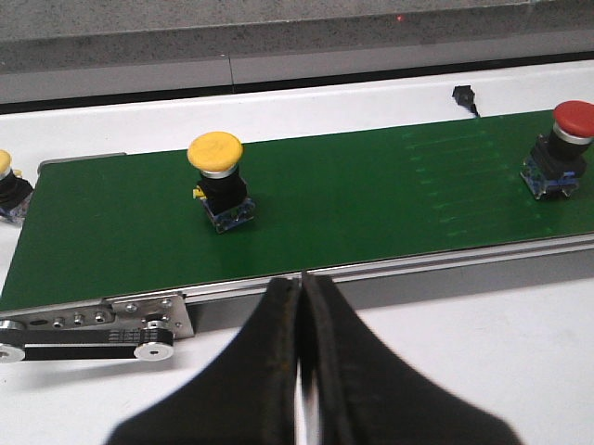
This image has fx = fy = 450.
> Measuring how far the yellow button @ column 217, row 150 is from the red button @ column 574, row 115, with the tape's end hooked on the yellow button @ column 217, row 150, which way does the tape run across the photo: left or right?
Right.
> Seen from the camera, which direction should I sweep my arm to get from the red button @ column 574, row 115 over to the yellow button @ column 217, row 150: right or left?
Left.
